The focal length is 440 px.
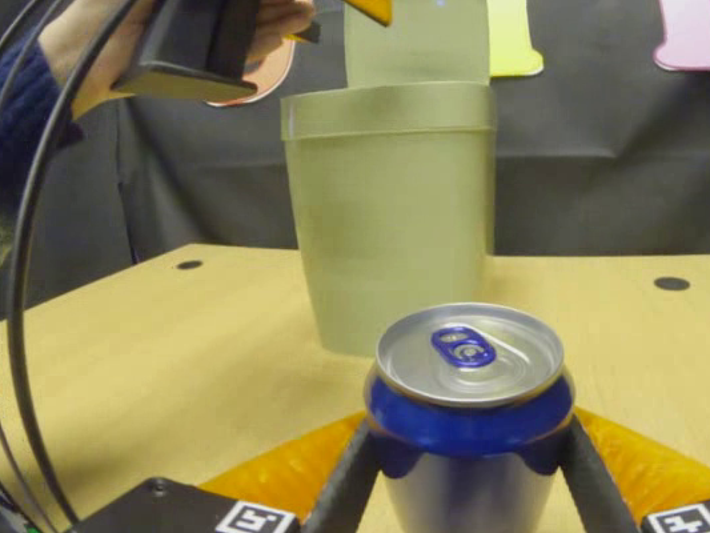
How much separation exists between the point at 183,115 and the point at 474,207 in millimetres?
861

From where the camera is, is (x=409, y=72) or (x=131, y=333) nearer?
(x=409, y=72)

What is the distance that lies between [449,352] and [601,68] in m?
0.736

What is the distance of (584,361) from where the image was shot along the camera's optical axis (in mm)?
362

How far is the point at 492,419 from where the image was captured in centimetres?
9.9

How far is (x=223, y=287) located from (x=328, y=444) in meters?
0.620

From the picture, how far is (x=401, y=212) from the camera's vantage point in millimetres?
372

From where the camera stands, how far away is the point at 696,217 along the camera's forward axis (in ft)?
1.876

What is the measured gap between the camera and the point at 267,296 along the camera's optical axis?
0.644 meters

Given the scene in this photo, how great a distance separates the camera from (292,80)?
837mm

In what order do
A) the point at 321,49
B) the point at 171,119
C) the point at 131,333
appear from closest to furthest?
1. the point at 131,333
2. the point at 321,49
3. the point at 171,119

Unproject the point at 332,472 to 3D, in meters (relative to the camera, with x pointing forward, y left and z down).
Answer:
(0.107, 0.011, 0.065)

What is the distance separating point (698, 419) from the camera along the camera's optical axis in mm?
235

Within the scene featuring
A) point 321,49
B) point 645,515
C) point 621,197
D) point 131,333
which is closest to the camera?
point 645,515

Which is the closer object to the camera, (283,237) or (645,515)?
(645,515)

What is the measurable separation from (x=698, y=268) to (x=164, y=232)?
3.951 feet

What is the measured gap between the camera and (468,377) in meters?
0.108

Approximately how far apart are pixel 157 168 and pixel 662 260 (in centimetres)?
116.1

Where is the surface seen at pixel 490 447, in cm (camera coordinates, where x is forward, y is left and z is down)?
(9.6, -3.1, 5.3)

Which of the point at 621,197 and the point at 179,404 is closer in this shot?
the point at 179,404

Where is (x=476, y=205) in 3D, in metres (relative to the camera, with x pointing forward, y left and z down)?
(0.364, -0.107, -0.061)

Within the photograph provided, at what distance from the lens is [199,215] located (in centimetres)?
100.9

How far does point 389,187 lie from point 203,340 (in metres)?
0.330
